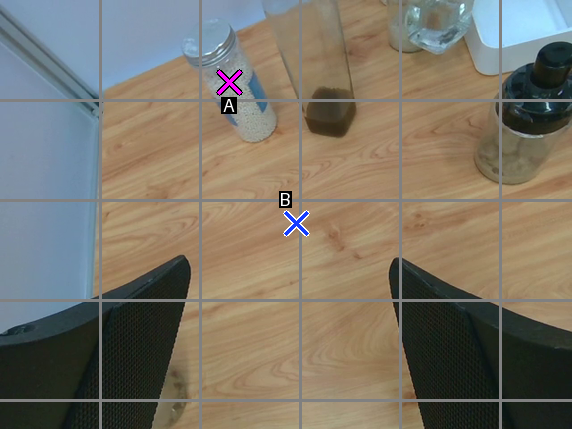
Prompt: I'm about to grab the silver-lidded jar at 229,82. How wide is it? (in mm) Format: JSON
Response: {"estimate_mm": 55}

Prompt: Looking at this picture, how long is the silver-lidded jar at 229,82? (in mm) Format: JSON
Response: {"estimate_mm": 155}

